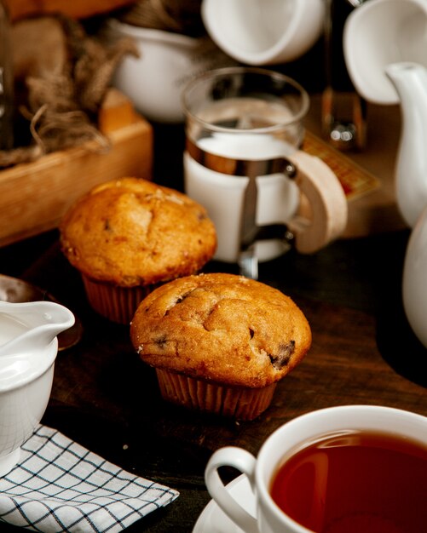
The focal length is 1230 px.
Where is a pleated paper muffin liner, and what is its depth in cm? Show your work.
Pixel: (215, 396)
Opposite edges: (158, 386), (268, 405)
Size in the image = sqrt((268 - 158)^2 + (405 - 386)^2) = 112 px
Physical size ≈ 5.4 cm
Distance = focal length * physical size / size in the image = 1230 * 5.4 / 112 = 59.3 cm
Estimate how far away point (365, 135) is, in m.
0.789
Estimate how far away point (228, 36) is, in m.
0.740
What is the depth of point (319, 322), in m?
0.655
